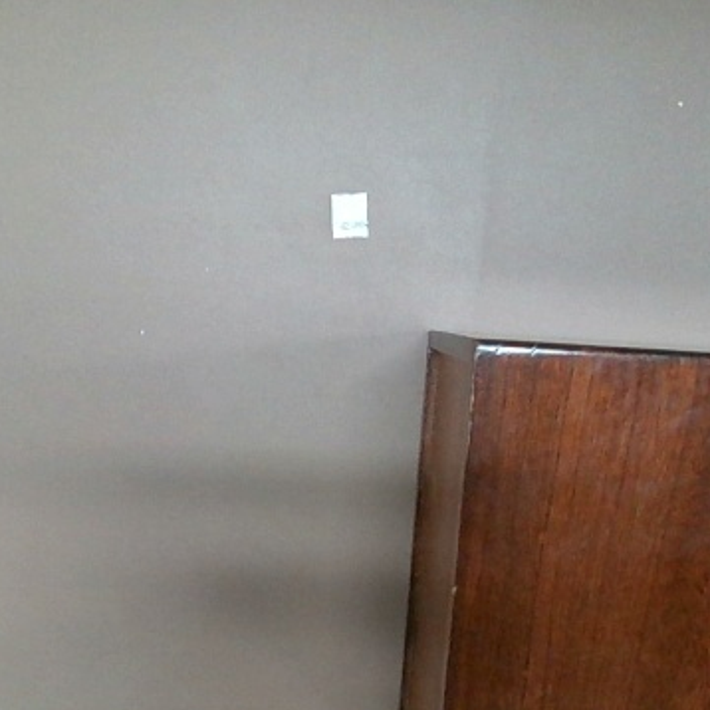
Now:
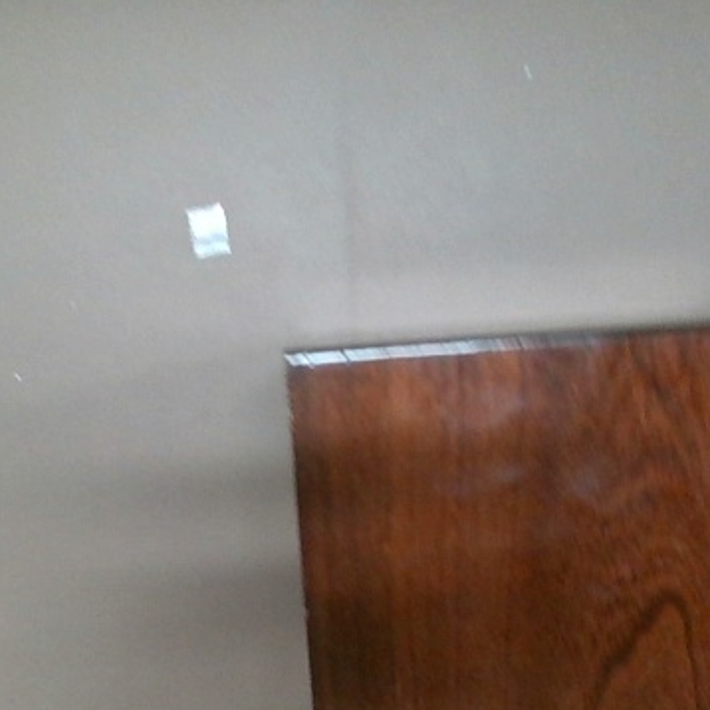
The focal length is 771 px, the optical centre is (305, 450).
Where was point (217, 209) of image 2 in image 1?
[361, 196]
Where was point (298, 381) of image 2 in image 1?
[485, 367]
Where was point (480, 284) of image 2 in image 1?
[604, 302]
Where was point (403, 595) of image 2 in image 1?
[550, 584]
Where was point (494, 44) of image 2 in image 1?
[653, 73]
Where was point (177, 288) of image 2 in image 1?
[311, 267]
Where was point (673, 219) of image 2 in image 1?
out of view
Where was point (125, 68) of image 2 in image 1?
[293, 47]
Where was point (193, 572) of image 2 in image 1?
[284, 543]
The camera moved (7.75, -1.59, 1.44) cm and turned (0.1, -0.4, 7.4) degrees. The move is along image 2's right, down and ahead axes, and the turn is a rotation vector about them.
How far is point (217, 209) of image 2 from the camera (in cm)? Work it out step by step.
In image 1: (361, 196)
Lens distortion: small
With the camera's turn undone = (361, 196) rotated by (-0.1, 0.4, -7.4) degrees = (333, 192)
Shift in x = 333 − 217 = 116 px
Pixels from centre = 333 − 305 = 28 px
Depth = (focal length × move right − pixels from centre × move ahead) ÷ shift = (771 × 7.75 − 28 × 1.44) ÷ 116 = (5975.25 − 40.32) ÷ 116 = 5934.93 ÷ 116 = 51.2 cm
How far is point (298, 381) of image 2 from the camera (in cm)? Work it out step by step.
In image 1: (485, 367)
Lens distortion: small
With the camera's turn undone = (485, 367) rotated by (-0.1, 0.4, -7.4) degrees = (479, 345)
Shift in x = 479 − 298 = 181 px
Pixels from centre = 479 − 305 = 174 px
Depth = (focal length × move right − pixels from centre × move ahead) ÷ shift = (771 × 7.75 − 174 × 1.44) ÷ 181 = (5975.25 − 250.56) ÷ 181 = 5724.69 ÷ 181 = 31.6 cm
